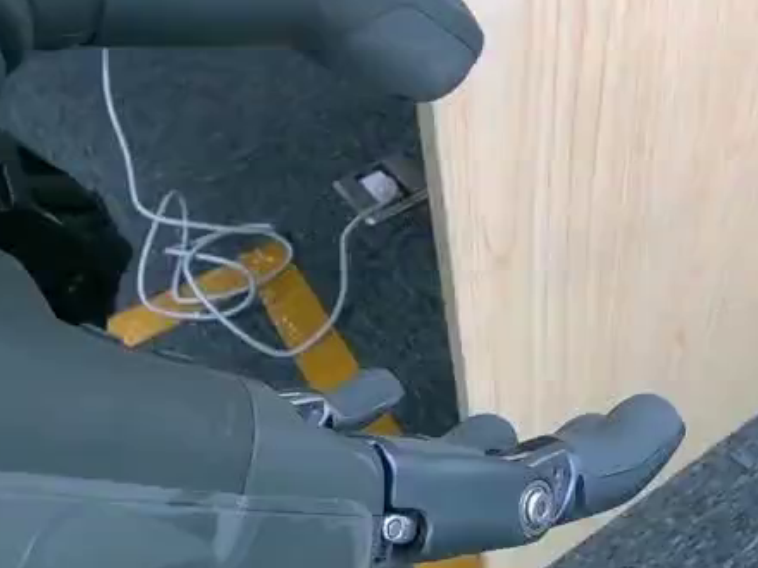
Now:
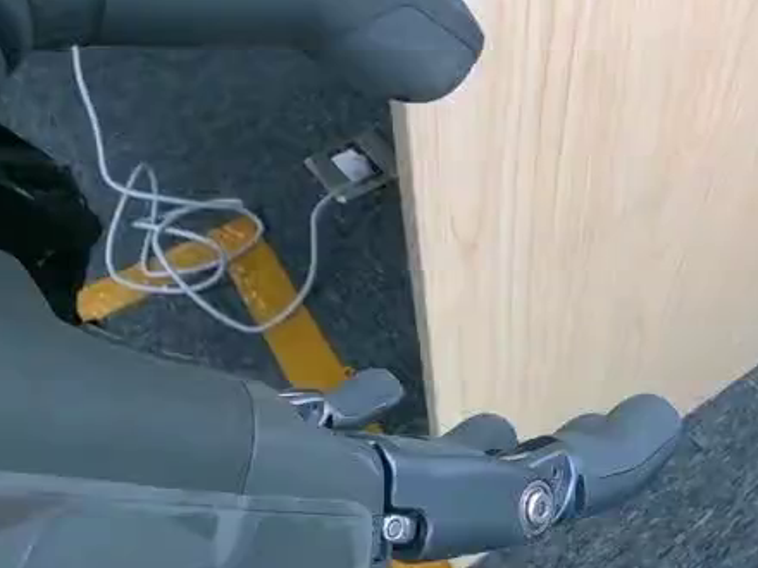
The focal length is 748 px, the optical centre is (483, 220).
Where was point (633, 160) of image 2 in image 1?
[670, 167]
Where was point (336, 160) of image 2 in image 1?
[365, 183]
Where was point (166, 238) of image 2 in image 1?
[196, 264]
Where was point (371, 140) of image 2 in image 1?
[399, 162]
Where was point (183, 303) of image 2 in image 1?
[214, 329]
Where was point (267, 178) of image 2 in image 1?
[297, 202]
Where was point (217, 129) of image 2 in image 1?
[246, 155]
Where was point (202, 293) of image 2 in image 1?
[233, 318]
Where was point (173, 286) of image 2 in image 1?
[204, 312]
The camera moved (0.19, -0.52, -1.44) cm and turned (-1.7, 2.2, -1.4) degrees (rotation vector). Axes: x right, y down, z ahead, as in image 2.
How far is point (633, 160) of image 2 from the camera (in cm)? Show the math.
Same point in image 1: (670, 167)
Lens distortion: small
Without the rotation = (670, 167) rotated by (1.7, -2.2, 1.4) degrees = (642, 149)
Shift in y = 149 - 160 = -11 px
Pixels from centre = 149 - 220 = -71 px
Depth = (focal length * move down - pixels from centre * move ahead) / shift = (748 * (-0.52) - (-71) * (-1.44)) / (-11) = (-388.96 - 102.24) / (-11) = -491.2 / (-11) = 44.7 cm
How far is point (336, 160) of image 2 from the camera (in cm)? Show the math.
Same point in image 1: (365, 183)
Lens distortion: small
Without the rotation = (365, 183) rotated by (1.7, -2.2, 1.4) degrees = (336, 157)
Shift in y = 157 - 160 = -3 px, too small to triangulate
Depth: about 114.8 cm
